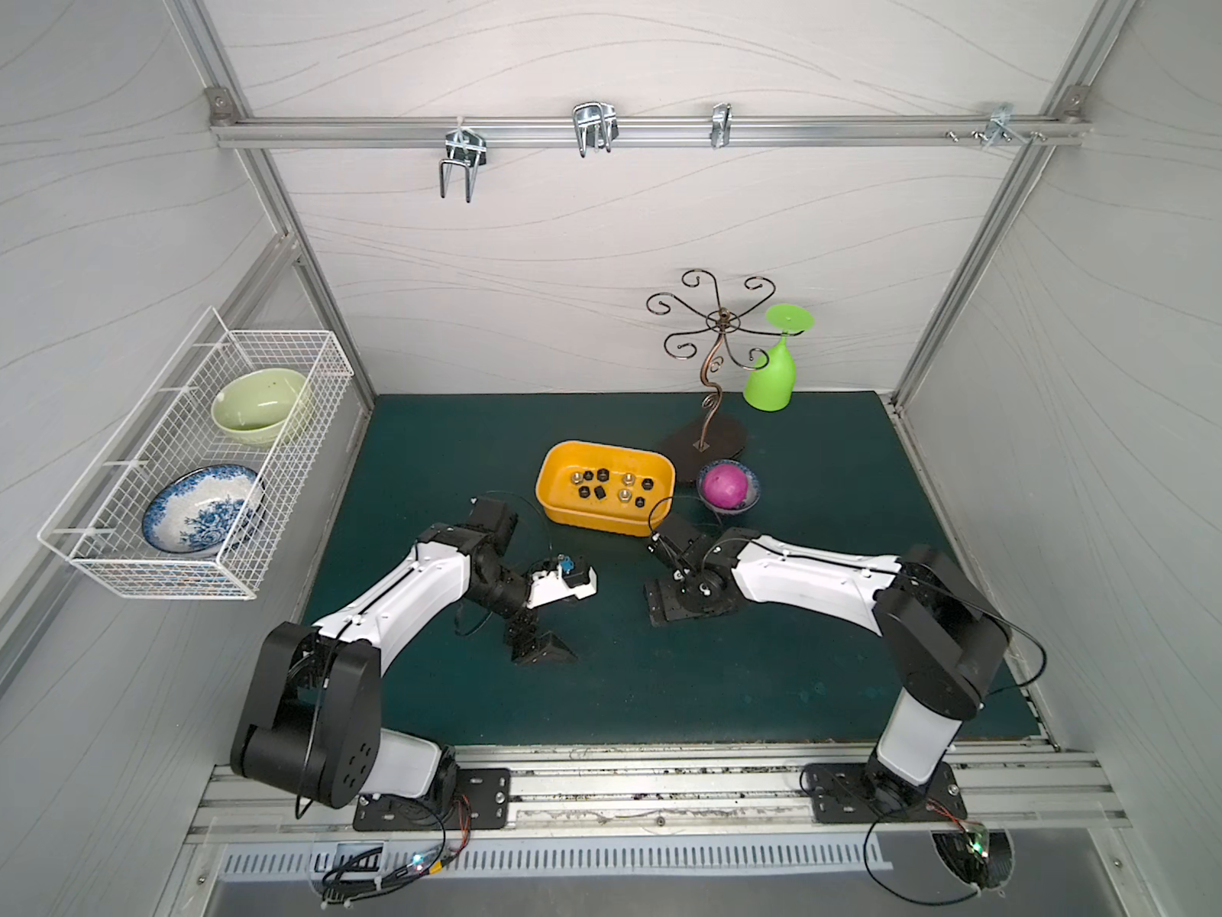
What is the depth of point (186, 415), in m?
0.694
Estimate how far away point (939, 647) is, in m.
0.473
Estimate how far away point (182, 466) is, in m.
0.691
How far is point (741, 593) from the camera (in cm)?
64.8
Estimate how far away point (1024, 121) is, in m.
0.801
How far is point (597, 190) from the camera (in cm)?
90.5
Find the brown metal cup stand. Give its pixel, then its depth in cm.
(724, 324), 90.4 cm
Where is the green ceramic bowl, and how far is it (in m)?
(253, 409), 0.727 m
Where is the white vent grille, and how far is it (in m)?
(819, 853), 0.715 m
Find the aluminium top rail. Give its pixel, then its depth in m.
(227, 128), 0.779 m
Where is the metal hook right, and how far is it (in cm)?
(999, 128), 78.4 cm
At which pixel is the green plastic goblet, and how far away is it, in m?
(767, 387), 0.957 m
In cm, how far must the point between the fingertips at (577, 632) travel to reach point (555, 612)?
9.9
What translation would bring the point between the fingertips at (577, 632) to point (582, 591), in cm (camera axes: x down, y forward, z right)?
-7.8, -7.7, 1.1
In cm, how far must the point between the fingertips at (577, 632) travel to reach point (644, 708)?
15.6
